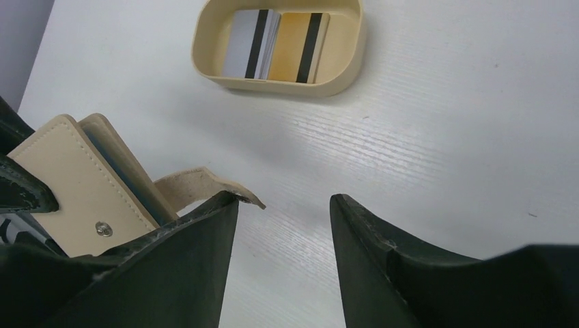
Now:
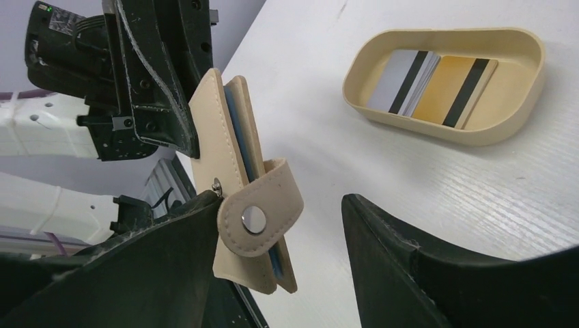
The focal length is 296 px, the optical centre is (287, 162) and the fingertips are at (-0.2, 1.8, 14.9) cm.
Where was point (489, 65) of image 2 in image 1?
[323, 19]
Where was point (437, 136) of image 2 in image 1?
[294, 93]
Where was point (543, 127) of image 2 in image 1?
[373, 70]
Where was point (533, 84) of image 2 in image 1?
[359, 32]
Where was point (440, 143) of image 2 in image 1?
[298, 100]
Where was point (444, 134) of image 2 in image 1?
[299, 90]
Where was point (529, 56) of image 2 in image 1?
[351, 7]
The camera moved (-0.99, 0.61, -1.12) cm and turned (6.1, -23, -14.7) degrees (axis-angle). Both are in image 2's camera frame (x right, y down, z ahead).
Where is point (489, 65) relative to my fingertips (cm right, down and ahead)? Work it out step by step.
In image 1: (323, 19)
Lens distortion: small
Corrected for the turn = (323, 19) rotated by (-6.1, 23, 14.7) degrees = (489, 68)
Parallax in y = 68 − 65 = 3 px, too small to triangulate
Estimated depth ≈ 28.7 cm
Right of the camera ≈ 19.9 cm
Down from the camera ≈ -9.5 cm
From the fingertips = (right, down, depth) − fingertips = (19.9, -9.5, 28.7) − (-0.2, 1.8, 14.9) = (20.1, -11.3, 13.8) cm
Between the fingers? no
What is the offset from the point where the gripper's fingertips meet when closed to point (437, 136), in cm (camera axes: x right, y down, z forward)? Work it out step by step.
In image 1: (294, 93)
Lens distortion: small
Corrected for the turn = (294, 93) rotated by (-6.1, 23, 14.7) degrees = (434, 141)
Parallax in y = 141 − 136 = 5 px, too small to triangulate
Estimated depth ≈ 29.4 cm
Right of the camera ≈ 15.1 cm
Down from the camera ≈ -2.6 cm
From the fingertips = (right, down, depth) − fingertips = (15.1, -2.6, 29.4) − (-0.2, 1.8, 14.9) = (15.3, -4.4, 14.5) cm
Between the fingers? no
